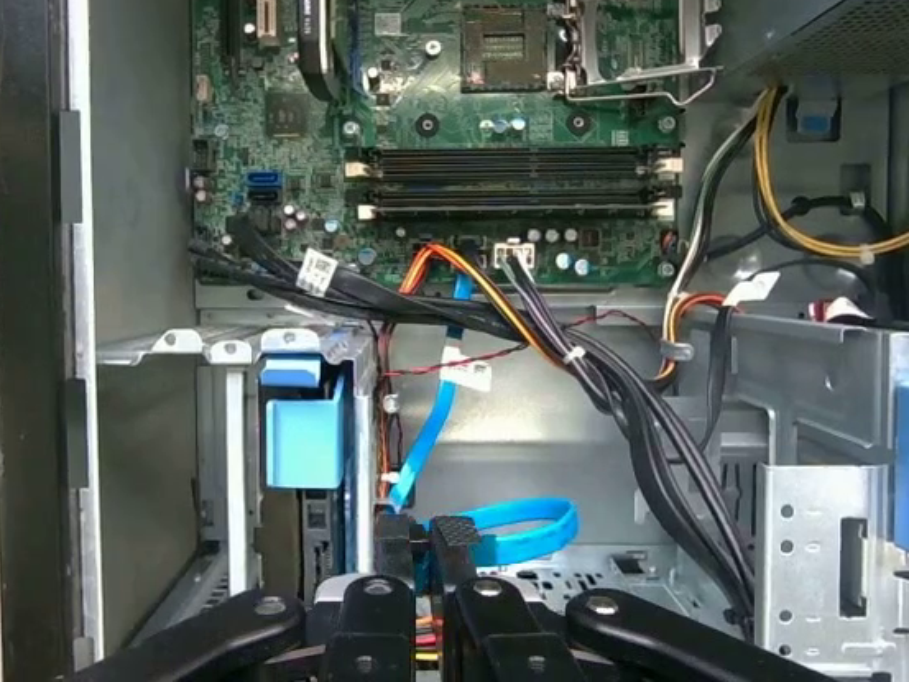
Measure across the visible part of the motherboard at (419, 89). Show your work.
Physical span ~ 23.4 cm
Edges: (193, 89), (669, 89)
Span in pixels = 669 - 193 = 476 px
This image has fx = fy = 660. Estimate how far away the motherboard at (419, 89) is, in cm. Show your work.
Distance from the camera = focal length * physical span / span in pixels = 660 * 23.4 / 476 = 32.4 cm
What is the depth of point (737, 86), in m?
0.30
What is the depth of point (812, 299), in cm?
30.3
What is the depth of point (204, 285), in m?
0.34
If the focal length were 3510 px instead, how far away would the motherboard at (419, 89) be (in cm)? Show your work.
Distance from the camera = focal length * physical span / span in pixels = 3510 * 23.4 / 476 = 172.6 cm
